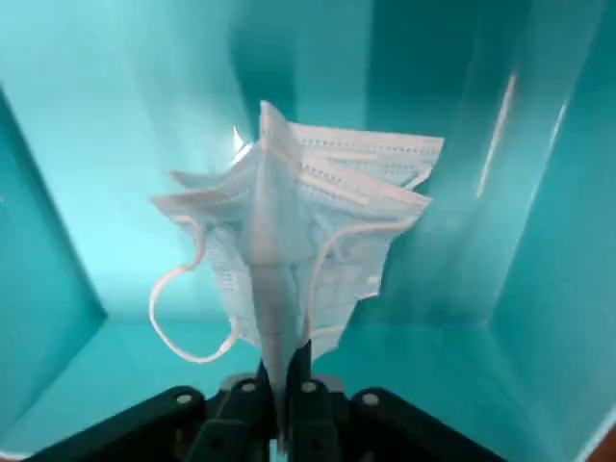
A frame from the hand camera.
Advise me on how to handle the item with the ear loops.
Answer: Pinch the soft fabric firmly and lift it slowly, keeping the loops from snagging on anything.
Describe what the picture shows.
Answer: A black gripper pinches crumpled pale blue face mask material with white ear loops inside a shiny teal container.
Which of the spot at pixel (551, 228) and the used mask at (297, 221) is at the front, depth-wise?
Answer: Checking the spot at pixel (551, 228) against the used mask at (297, 221), the one with less depth is the used mask at (297, 221).
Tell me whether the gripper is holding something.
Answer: Yes, it is.
